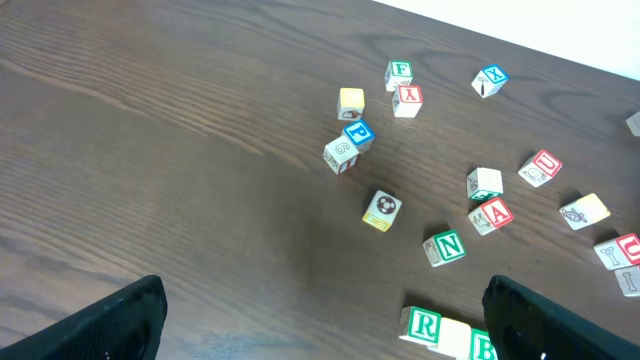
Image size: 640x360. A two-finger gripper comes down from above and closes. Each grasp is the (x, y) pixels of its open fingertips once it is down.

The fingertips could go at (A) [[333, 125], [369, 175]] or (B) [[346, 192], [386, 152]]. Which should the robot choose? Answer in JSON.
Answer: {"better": "A", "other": "misses"}

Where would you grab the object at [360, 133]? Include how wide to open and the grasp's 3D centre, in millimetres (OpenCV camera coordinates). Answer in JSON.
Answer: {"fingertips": [[331, 137], [365, 164]], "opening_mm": 56, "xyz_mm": [32, -37, 409]}

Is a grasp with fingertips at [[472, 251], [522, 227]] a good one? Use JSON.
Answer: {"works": false, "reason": "slips"}

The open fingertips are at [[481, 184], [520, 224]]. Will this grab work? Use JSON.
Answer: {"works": false, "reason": "slips"}

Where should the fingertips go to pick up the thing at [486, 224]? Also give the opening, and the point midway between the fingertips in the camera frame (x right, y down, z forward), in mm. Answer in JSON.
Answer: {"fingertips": [[464, 237], [516, 216]], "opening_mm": 76, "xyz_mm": [199, 55, 381]}

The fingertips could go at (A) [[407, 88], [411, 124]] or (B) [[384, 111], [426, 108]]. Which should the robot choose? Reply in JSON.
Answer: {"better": "B", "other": "blocked"}

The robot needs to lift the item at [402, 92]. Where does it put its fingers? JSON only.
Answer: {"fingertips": [[375, 99], [432, 113]]}

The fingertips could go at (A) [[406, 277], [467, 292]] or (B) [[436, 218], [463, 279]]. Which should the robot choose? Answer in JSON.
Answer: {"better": "B", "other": "misses"}

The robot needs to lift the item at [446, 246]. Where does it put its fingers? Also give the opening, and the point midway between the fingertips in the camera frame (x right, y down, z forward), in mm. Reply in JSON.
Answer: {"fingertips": [[434, 231], [446, 272]], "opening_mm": 47, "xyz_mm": [132, 79, 363]}

